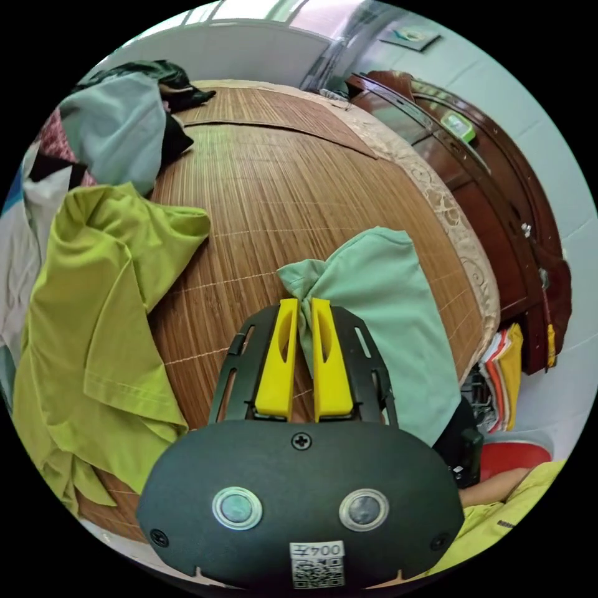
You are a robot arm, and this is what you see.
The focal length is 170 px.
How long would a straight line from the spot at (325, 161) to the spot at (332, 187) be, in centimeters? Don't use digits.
twenty centimetres
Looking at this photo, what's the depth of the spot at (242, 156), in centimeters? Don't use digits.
forty-six centimetres
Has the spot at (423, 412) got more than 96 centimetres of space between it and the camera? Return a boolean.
false
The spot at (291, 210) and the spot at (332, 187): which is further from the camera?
the spot at (332, 187)
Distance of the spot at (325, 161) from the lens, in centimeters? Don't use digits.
sixty-one centimetres
